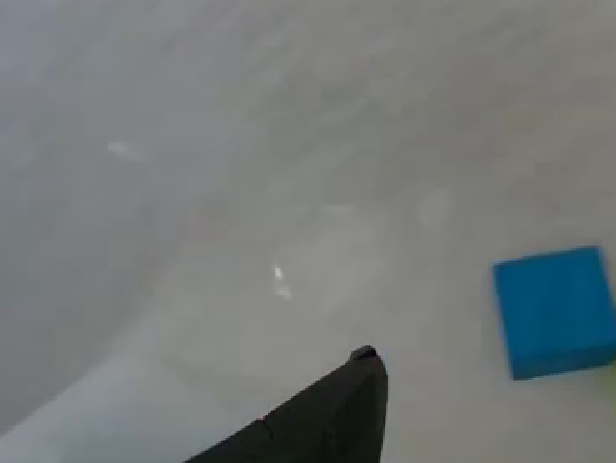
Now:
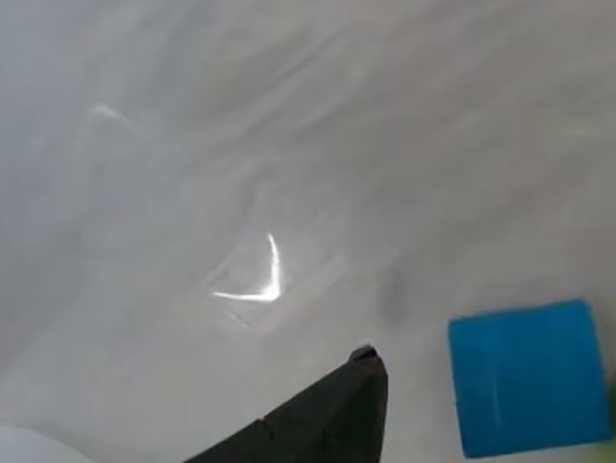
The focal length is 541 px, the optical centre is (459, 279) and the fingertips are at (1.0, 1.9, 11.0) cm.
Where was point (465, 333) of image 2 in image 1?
[505, 276]
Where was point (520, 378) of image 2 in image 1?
[550, 314]
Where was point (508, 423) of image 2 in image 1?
[543, 351]
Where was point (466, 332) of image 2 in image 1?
[506, 274]
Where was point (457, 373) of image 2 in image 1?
[502, 309]
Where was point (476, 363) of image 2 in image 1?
[515, 301]
